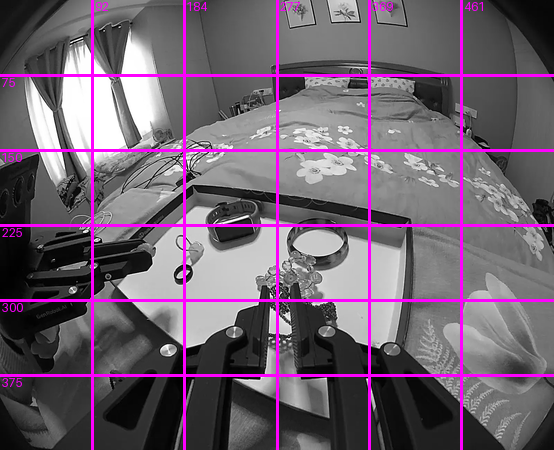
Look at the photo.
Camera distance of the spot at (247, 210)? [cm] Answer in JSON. {"estimate_cm": 26.9}
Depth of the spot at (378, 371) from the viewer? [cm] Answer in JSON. {"estimate_cm": 6.2}
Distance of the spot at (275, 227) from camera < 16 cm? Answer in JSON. {"estimate": false}
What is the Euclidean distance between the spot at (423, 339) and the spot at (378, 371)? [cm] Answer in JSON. {"estimate_cm": 10.3}
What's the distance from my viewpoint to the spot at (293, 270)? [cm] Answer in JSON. {"estimate_cm": 17.1}
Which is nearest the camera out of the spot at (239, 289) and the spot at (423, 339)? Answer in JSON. {"estimate": "spot at (423, 339)"}
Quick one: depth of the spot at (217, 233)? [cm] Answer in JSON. {"estimate_cm": 22.6}
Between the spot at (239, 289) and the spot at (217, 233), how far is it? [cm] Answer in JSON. {"estimate_cm": 7.2}
